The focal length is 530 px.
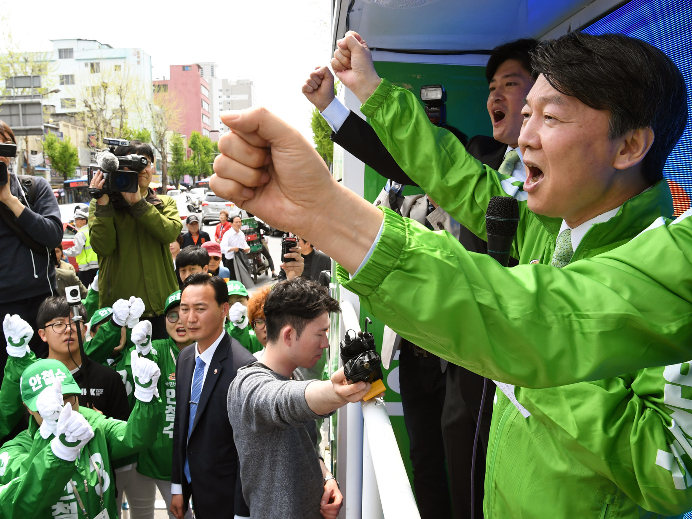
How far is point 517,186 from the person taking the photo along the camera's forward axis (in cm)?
172

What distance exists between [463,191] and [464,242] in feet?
1.53

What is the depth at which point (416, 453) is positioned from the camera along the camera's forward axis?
273 cm

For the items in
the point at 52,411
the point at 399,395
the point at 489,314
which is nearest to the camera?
the point at 489,314

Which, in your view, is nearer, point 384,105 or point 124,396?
point 384,105

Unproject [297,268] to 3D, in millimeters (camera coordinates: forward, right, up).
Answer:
(5402, -502, -97)

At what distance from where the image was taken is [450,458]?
2.21m

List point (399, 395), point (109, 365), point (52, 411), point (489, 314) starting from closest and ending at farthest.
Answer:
point (489, 314) → point (52, 411) → point (399, 395) → point (109, 365)

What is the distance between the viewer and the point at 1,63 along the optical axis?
17533mm

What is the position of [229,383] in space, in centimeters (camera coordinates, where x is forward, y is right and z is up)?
(261, -58, -62)

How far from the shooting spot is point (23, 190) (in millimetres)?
3615

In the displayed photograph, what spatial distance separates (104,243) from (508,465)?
3.33m

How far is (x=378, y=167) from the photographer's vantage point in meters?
2.21

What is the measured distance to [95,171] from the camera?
3860 millimetres

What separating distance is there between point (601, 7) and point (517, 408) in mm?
1786

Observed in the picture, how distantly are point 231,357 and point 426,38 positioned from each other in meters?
1.99

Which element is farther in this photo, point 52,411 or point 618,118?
point 52,411

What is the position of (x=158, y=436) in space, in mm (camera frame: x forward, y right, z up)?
(3172, -1136, -1073)

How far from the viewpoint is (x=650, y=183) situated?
1158mm

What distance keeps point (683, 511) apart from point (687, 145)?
1386 mm

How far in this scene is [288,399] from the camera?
6.25 feet

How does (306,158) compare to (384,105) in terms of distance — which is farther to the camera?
(384,105)

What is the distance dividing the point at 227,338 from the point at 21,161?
39.9 meters
